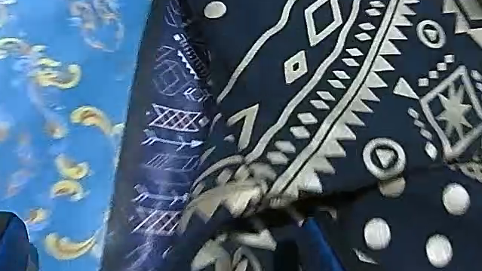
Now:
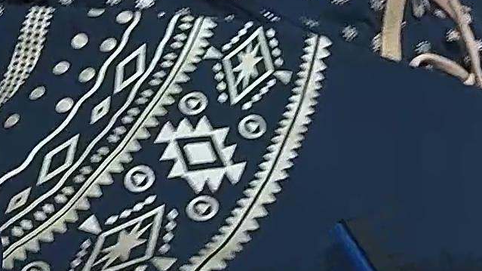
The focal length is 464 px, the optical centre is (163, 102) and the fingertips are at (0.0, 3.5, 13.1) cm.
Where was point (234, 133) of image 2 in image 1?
out of view
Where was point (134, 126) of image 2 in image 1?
out of view
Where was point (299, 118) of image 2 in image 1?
out of view
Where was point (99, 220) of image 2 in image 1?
[410, 83]
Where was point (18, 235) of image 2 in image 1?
[323, 108]
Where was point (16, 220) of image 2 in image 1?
[308, 91]
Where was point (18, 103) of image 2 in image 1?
out of view
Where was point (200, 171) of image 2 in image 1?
[479, 29]
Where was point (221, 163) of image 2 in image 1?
out of view
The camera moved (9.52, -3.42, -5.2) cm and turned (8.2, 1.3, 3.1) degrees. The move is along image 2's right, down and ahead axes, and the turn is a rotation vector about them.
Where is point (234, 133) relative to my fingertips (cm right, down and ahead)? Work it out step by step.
In image 1: out of view, so can't triangulate
Depth by eye ~ 20.4 cm
Right of the camera = (x - centre x) * depth / focal length = (234 - 163) * 20.4 / 464 = 3.1 cm
Down from the camera = (y - centre y) * depth / focal length = (133 - 102) * 20.4 / 464 = 1.4 cm
Offset = (right, down, depth) - fingertips = (3.1, 1.4, 20.4) - (0.0, 3.5, 13.1) = (3.1, -2.1, 7.3) cm
Would closing now pinch that exact spot? no
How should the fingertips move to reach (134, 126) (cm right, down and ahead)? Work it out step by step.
In image 1: out of view, so can't triangulate
Depth by eye ~ 20.8 cm
Right of the camera = (x - centre x) * depth / focal length = (134 - 163) * 20.8 / 464 = -1.3 cm
Down from the camera = (y - centre y) * depth / focal length = (126 - 102) * 20.8 / 464 = 1.1 cm
Offset = (right, down, depth) - fingertips = (-1.3, 1.1, 20.8) - (0.0, 3.5, 13.1) = (-1.3, -2.4, 7.7) cm
Would closing now pinch that exact spot? no
